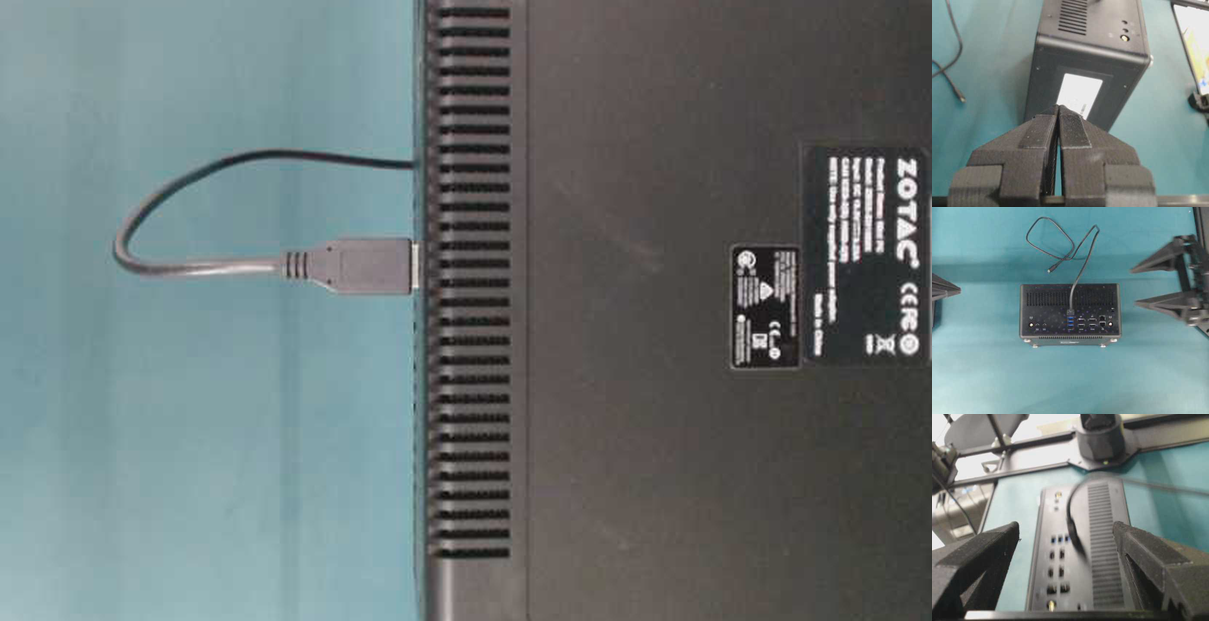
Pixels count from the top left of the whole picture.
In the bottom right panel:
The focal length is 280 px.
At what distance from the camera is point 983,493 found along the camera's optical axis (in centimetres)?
119.1

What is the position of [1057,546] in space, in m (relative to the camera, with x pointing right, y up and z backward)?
(-0.014, -0.029, -0.334)

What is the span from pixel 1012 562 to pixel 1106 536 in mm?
314

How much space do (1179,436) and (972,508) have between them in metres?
0.842

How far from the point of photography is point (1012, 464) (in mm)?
863

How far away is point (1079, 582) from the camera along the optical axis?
29.1cm

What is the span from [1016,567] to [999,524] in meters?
0.149

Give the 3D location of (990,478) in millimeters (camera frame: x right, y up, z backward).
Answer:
(-227, 124, -816)

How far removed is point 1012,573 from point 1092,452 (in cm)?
37.3

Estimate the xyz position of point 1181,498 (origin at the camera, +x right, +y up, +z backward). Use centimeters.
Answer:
(24.2, 5.0, -60.3)

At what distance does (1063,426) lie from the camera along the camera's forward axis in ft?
3.464

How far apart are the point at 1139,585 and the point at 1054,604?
168 millimetres

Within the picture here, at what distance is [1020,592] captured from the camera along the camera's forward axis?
536 mm

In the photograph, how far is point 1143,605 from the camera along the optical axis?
0.123 m

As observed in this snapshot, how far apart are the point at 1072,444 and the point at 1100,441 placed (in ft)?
0.481

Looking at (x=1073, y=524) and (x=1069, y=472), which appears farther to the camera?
(x=1069, y=472)

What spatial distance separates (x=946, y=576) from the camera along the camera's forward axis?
8.2cm

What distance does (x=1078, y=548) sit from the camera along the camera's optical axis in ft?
1.064

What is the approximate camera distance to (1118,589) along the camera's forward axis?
0.907ft

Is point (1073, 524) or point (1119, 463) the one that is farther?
point (1119, 463)

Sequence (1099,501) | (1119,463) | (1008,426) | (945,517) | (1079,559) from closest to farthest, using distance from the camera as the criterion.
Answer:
1. (1079,559)
2. (1099,501)
3. (1119,463)
4. (945,517)
5. (1008,426)

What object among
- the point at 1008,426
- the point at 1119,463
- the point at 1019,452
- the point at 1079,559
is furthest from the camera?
the point at 1008,426

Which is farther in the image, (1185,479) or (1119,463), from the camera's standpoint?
(1119,463)
